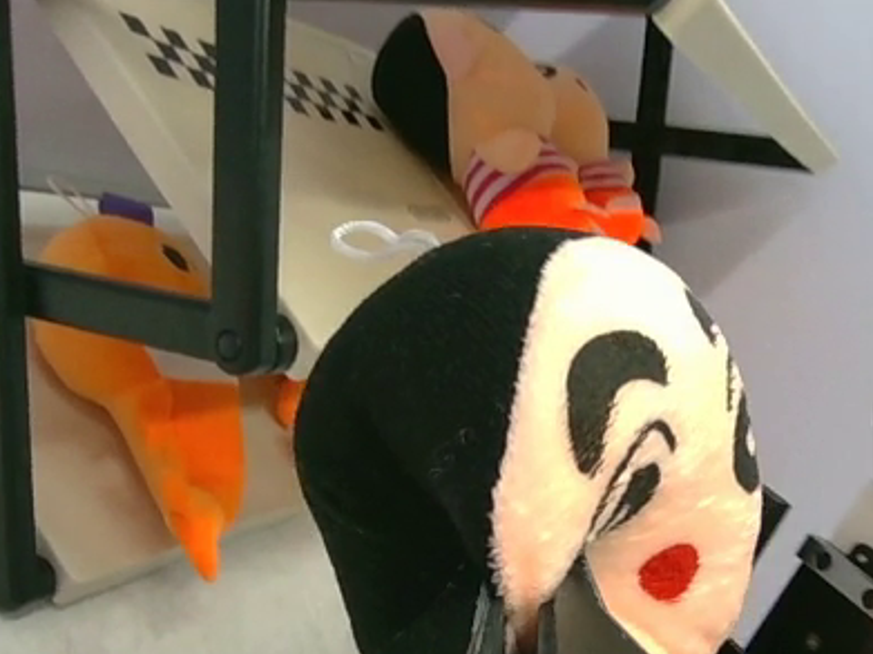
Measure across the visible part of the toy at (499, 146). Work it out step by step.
Actual size: about 8.3 cm
Endpoints: (456, 184), (554, 99)
Apparent size = sqrt((554 - 456)^2 + (184 - 99)^2) = 130 px
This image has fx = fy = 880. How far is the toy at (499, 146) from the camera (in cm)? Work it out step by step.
Distance from the camera = focal length * actual size / apparent size = 880 * 8.3 / 130 = 56.2 cm
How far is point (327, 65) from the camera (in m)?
0.550
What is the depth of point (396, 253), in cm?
47.1
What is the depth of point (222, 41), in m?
0.321
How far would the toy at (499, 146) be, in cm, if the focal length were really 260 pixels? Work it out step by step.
Distance from the camera = focal length * actual size / apparent size = 260 * 8.3 / 130 = 16.6 cm
